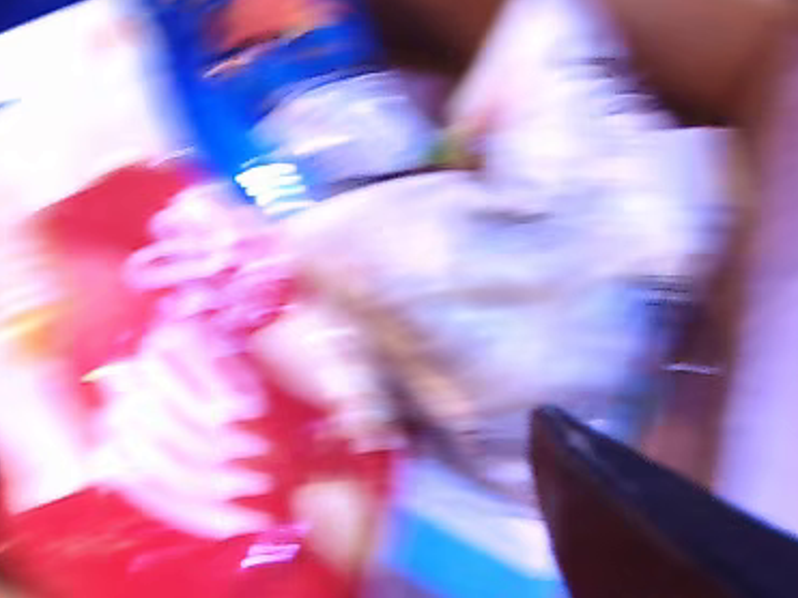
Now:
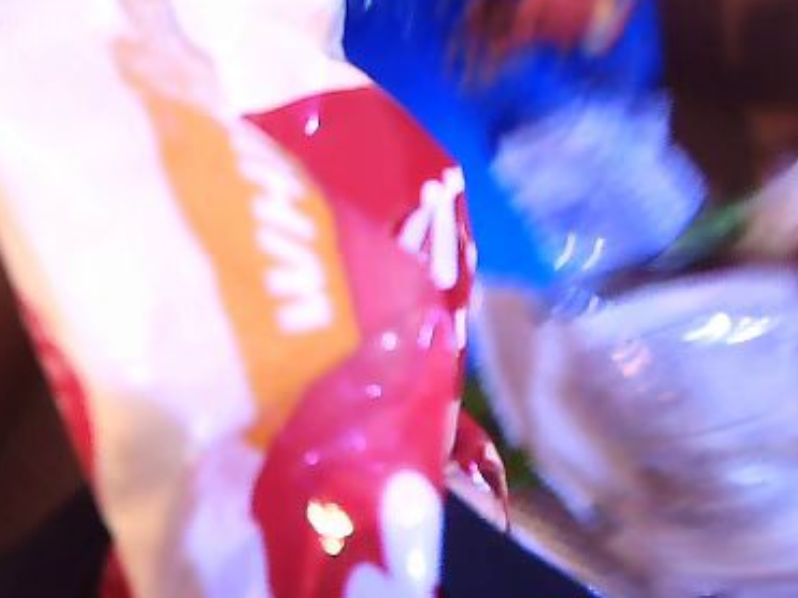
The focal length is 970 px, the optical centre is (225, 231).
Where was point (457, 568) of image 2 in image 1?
on the gripper
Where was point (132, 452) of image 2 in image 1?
moved
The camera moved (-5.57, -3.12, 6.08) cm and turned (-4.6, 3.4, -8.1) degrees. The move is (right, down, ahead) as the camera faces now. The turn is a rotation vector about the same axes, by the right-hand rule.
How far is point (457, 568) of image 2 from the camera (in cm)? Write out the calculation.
Match in image 1: it moves with the camera, so can't triangulate
Depth: about 8.8 cm
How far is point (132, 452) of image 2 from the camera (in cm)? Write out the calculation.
Match in image 1: it moved, so can't triangulate
Depth: about 7.3 cm
